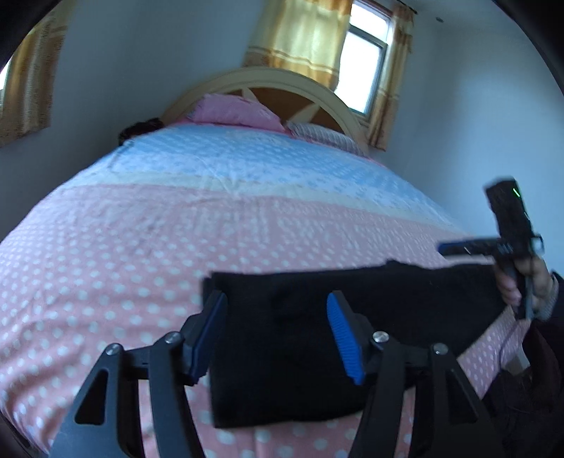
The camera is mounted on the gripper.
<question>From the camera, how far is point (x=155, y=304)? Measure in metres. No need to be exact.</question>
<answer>0.16m.</answer>
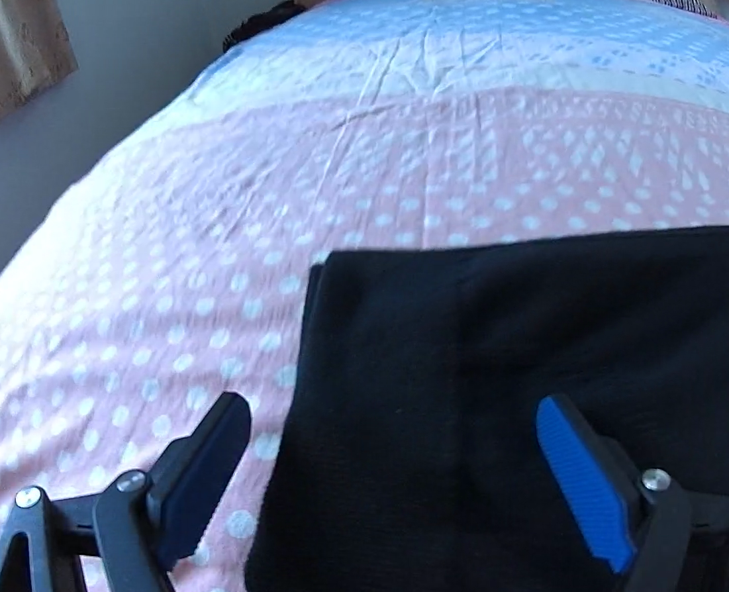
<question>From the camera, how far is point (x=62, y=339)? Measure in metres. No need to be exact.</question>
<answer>0.18m.</answer>
